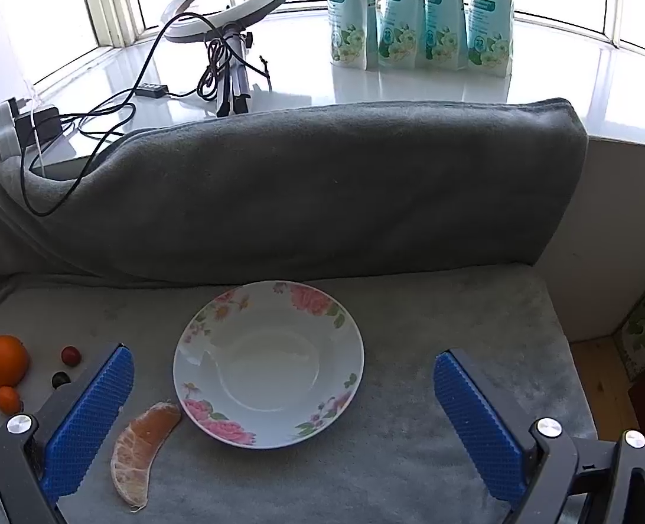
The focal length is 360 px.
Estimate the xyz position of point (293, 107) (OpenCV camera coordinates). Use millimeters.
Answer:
(-26, -151, 334)

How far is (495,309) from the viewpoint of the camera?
1.237 ft

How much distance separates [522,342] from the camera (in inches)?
13.56

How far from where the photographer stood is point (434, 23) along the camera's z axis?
0.38 m

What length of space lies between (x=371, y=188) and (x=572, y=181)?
222 millimetres

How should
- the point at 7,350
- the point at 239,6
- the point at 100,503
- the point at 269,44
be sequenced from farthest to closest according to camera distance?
the point at 269,44
the point at 239,6
the point at 7,350
the point at 100,503

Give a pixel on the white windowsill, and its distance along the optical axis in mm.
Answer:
(397, 79), 392 mm

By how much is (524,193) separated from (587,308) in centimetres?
35.0

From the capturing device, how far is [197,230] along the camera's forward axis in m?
0.35

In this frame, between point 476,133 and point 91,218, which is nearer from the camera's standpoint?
point 476,133

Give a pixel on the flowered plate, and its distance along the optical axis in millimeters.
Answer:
(214, 339), 358 millimeters

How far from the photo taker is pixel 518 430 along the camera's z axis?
2.82 inches

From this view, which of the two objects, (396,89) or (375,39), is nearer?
(396,89)

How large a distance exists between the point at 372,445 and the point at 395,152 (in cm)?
25.8

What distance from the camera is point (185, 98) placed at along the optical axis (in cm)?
38.5

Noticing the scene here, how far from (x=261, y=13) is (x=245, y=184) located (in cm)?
32.5

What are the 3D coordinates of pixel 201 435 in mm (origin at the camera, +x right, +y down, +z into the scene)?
(-109, 165, 302)

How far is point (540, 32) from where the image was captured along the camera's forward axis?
2.232ft

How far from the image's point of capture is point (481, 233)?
37.8cm
